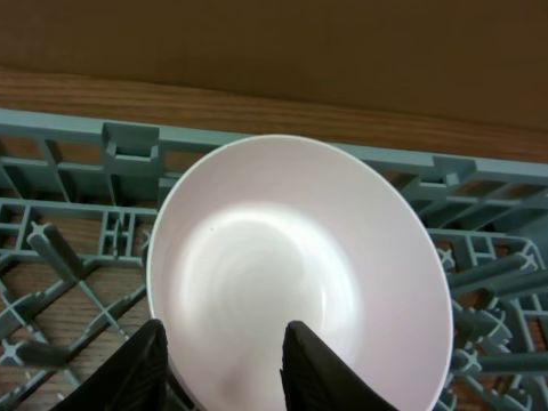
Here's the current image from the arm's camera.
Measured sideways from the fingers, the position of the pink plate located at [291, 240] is 3 cm right.
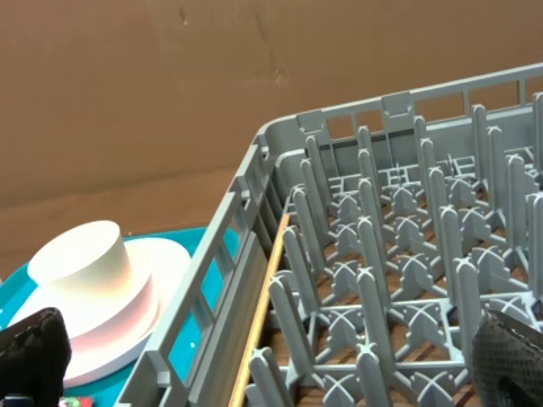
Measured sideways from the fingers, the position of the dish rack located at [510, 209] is 18 cm right.
